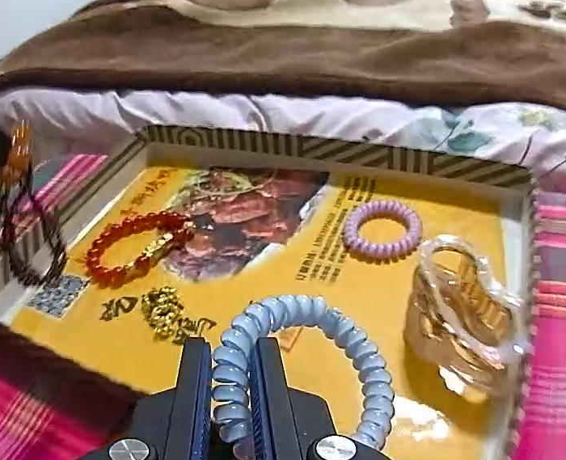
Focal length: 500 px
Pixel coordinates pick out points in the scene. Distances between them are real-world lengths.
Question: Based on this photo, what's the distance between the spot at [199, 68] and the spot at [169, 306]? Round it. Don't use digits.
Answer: Nineteen inches.

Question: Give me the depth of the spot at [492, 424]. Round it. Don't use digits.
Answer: Eight inches.

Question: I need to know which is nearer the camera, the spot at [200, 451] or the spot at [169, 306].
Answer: The spot at [200, 451].

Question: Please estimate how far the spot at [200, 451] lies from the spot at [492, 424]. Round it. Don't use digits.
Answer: Seven inches.

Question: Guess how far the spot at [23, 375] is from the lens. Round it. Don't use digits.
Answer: Ten inches.

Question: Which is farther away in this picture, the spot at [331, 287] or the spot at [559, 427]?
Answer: The spot at [331, 287].

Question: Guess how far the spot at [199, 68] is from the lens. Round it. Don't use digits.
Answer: Twenty-seven inches.

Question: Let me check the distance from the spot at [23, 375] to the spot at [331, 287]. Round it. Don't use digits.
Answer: Eight inches.

